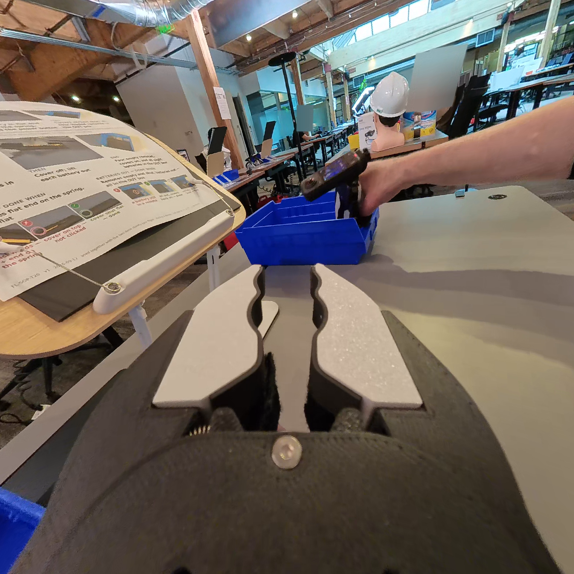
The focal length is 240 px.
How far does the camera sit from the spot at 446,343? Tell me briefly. 0.9 feet, roughly.
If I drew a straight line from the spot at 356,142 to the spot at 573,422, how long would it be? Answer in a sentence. That's roughly 7.4 feet.
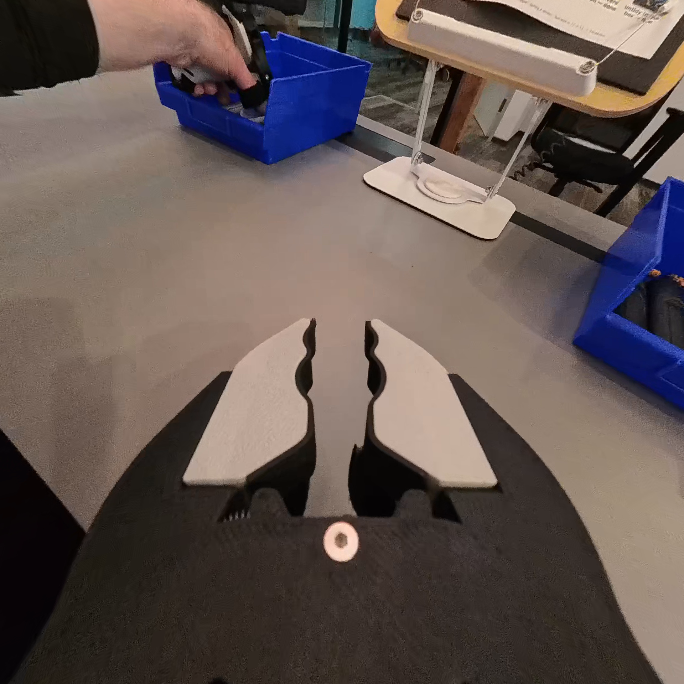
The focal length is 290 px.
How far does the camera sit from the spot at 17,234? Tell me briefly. 0.9 feet, roughly.
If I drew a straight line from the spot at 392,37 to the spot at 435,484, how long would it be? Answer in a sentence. That's roughly 1.6 feet.
